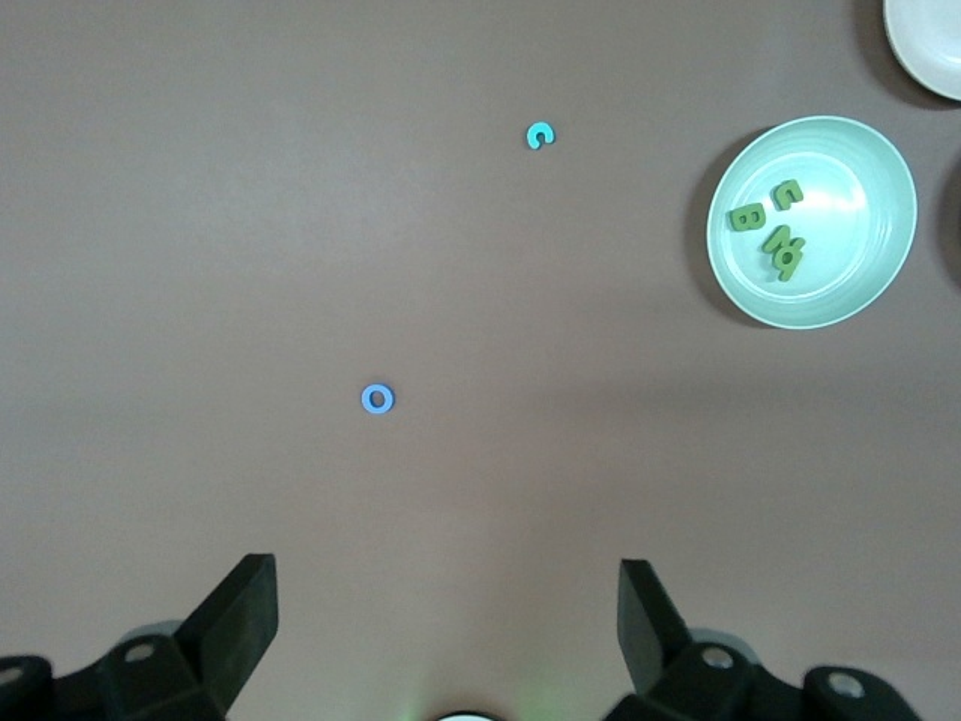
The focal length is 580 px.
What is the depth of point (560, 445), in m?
0.630
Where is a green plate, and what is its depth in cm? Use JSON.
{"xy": [813, 217], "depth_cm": 57.0}
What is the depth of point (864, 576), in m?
0.656
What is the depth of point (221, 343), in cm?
61.3
